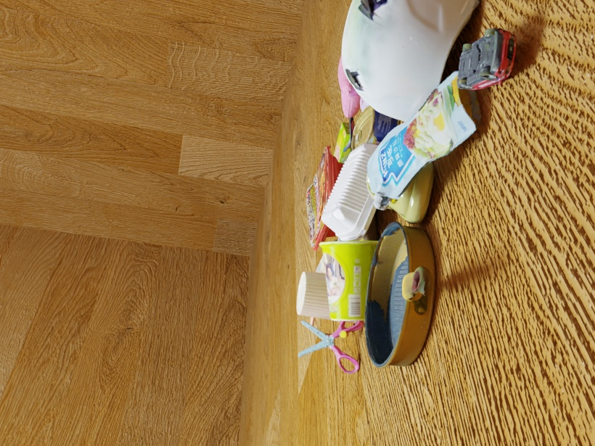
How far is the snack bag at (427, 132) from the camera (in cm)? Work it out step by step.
Edges: (369, 191), (468, 99)
Real span ≈ 16.8 cm
Span in the image = sqrt((468 - 369)^2 + (191 - 99)^2) = 135 px
Focal length ≈ 670 px
Depth = focal length * real span / span in the image = 670 * 16.8 / 135 = 83.4 cm
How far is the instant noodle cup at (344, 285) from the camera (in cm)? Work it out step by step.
Edges: (347, 241), (347, 320)
Real span ≈ 12.6 cm
Span in the image = 320 - 241 = 79 px
Depth = focal length * real span / span in the image = 670 * 12.6 / 79 = 106.9 cm
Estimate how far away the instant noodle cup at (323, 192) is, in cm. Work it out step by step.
Edges: (328, 146), (315, 250)
Real span ≈ 21.8 cm
Span in the image = sqrt((328 - 315)^2 + (250 - 146)^2) = 105 px
Depth = focal length * real span / span in the image = 670 * 21.8 / 105 = 139.1 cm
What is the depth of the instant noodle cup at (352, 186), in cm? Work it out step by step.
Edges: (377, 145), (337, 238)
Real span ≈ 16.8 cm
Span in the image = sqrt((377 - 337)^2 + (238 - 145)^2) = 101 px
Depth = focal length * real span / span in the image = 670 * 16.8 / 101 = 111.4 cm
